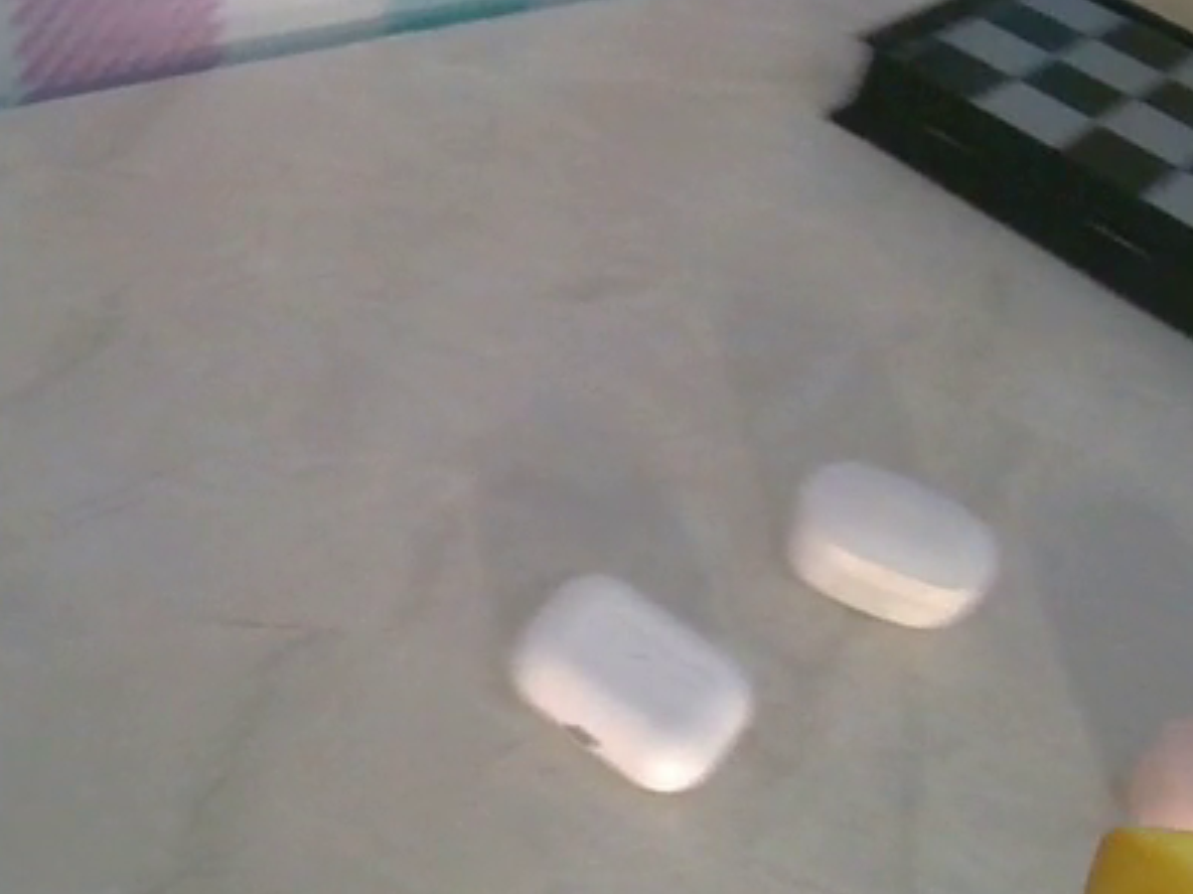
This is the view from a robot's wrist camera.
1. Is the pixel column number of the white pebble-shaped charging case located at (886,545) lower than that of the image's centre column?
No
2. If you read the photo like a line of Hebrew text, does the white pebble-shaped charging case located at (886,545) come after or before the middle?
Before
